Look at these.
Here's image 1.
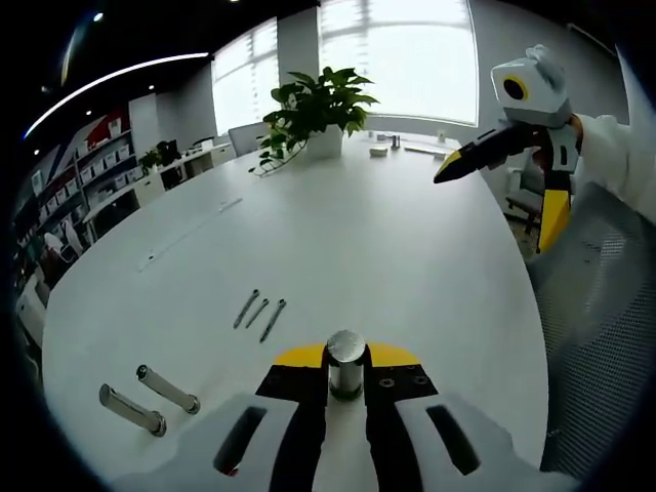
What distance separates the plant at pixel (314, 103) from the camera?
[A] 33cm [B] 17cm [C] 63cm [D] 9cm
C
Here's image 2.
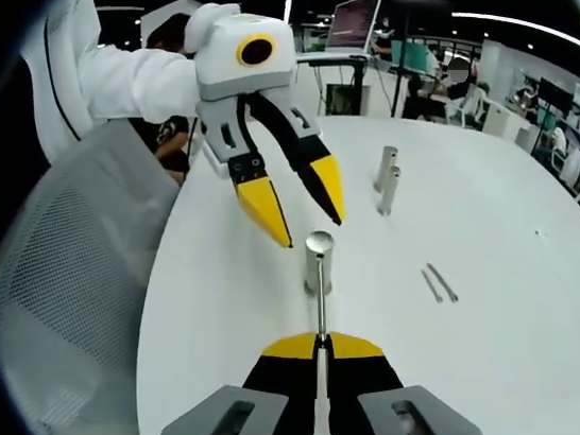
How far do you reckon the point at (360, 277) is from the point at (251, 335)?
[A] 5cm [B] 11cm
B
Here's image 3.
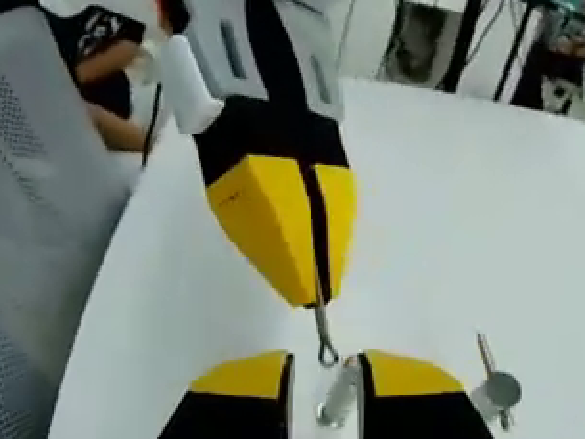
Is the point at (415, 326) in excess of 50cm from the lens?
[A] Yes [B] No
B
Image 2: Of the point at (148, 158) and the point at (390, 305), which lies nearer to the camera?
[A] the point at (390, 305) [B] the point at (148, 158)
A
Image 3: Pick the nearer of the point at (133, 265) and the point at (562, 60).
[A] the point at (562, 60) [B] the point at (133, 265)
B
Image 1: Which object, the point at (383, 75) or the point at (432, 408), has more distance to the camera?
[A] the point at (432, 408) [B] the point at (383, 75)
B
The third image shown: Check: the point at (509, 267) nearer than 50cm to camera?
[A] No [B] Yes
B
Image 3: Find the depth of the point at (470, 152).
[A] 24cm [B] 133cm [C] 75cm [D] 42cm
D
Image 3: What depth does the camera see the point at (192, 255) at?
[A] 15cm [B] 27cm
B
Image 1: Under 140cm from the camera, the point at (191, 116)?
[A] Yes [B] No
B
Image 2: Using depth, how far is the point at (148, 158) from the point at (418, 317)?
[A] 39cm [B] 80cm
A
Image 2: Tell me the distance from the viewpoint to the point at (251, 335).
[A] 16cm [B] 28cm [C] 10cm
A
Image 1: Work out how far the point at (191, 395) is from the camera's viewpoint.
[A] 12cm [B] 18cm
A
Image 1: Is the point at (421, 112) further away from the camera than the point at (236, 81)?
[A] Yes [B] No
B
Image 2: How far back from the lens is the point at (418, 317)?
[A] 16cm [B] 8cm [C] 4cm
A
